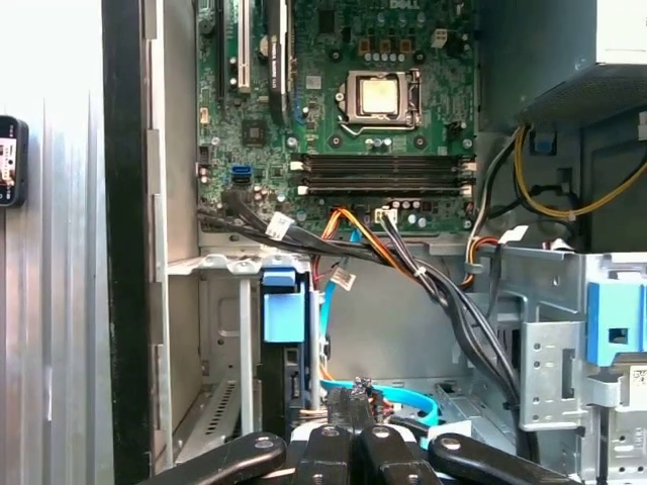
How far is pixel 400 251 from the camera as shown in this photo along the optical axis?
307 millimetres

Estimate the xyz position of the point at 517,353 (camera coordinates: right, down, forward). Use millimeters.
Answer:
(183, 100, 374)

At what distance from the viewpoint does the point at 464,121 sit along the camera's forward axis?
357 mm

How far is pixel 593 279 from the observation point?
217 mm

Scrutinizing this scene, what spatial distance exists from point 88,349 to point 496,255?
1.208ft

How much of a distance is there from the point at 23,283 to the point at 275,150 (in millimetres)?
261

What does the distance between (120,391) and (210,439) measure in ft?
0.276

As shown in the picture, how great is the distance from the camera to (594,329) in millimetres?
211

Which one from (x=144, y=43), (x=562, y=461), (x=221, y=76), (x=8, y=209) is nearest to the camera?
(x=144, y=43)

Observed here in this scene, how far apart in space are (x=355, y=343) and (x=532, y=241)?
190mm

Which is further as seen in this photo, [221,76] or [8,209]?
[8,209]

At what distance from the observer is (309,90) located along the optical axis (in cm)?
35.2

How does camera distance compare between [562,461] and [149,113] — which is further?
[562,461]

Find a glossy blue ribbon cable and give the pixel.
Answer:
(404, 397)

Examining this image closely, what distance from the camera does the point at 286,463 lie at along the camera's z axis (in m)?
0.104

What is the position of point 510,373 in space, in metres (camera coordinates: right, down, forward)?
(0.120, 0.082, 0.256)

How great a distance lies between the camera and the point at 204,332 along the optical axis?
1.204 ft

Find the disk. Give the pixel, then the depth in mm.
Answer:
(280, 304), 215 mm

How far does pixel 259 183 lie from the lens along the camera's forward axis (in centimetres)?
35.0
